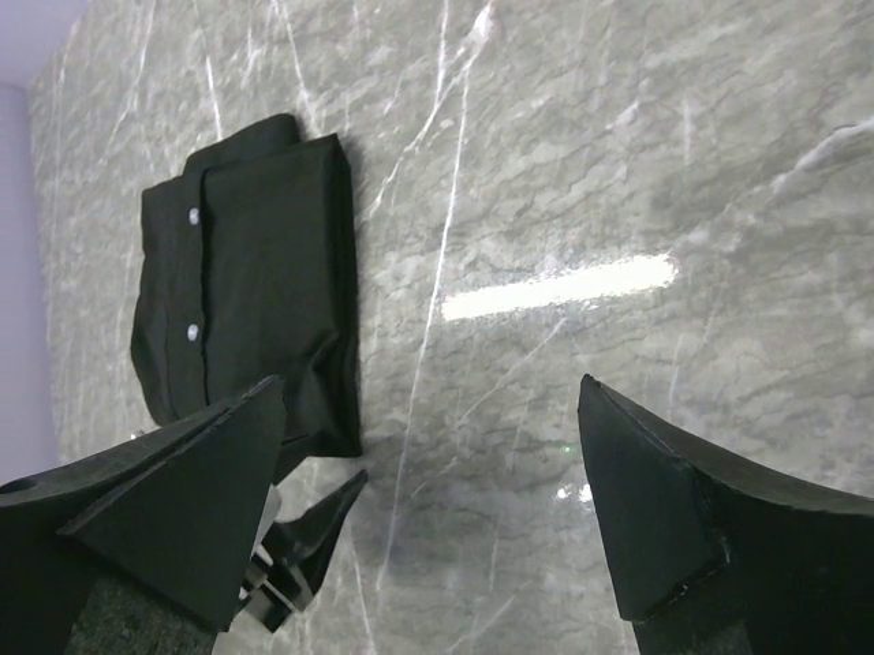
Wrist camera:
**Fingertips: closer than 500 mm to the black fabric at x=262, y=273?
A) No
B) Yes**
B

